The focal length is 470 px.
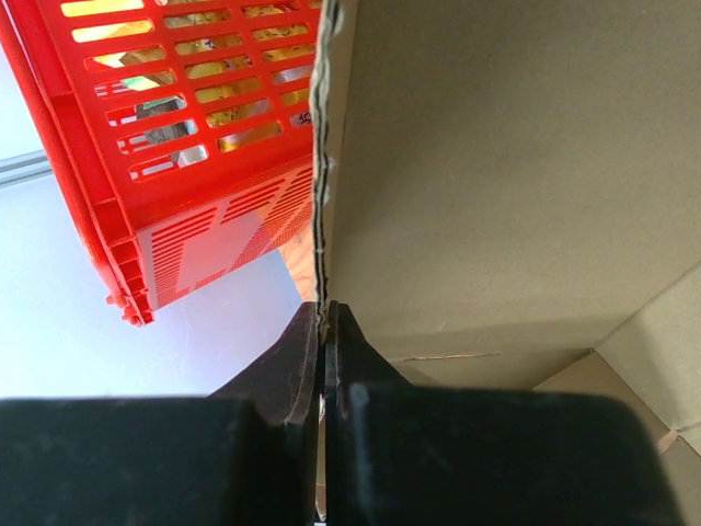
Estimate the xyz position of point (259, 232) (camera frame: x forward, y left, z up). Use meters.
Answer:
(0.444, 0.087, 0.029)

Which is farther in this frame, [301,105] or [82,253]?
[82,253]

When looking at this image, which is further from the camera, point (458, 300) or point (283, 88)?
point (283, 88)

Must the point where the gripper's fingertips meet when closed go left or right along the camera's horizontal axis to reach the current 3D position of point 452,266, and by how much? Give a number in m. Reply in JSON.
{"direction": "right", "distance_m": 0.055}

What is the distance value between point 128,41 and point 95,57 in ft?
0.064

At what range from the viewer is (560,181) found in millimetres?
161

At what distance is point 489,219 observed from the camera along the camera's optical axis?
16.9 centimetres

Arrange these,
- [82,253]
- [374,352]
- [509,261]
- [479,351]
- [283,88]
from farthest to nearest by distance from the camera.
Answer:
[82,253] > [283,88] > [479,351] > [509,261] > [374,352]

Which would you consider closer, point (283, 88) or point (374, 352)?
point (374, 352)

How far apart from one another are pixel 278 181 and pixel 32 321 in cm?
58.3

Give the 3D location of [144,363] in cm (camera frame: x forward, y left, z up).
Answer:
(70.6, 31.9, -15.5)

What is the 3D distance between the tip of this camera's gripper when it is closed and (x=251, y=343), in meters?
0.644

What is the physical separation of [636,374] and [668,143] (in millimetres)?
166

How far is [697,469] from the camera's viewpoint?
0.828 ft

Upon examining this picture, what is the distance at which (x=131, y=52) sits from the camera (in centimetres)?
24.8

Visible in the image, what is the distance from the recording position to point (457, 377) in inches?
10.95

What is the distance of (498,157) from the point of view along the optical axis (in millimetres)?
145

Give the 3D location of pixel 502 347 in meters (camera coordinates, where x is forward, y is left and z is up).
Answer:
(0.261, -0.082, -0.046)

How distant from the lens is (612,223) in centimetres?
18.8

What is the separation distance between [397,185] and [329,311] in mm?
43

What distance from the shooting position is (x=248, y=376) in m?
0.088

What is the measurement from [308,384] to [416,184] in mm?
80

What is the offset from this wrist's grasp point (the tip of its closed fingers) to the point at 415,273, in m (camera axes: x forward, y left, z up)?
(0.034, -0.040, 0.013)

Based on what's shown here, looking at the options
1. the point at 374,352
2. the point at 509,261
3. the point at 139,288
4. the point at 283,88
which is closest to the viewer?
the point at 374,352

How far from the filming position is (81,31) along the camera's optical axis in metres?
0.240

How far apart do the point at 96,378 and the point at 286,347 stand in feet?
2.291

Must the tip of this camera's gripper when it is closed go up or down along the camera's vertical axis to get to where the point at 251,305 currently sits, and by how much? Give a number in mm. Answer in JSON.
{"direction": "down", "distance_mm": 53}
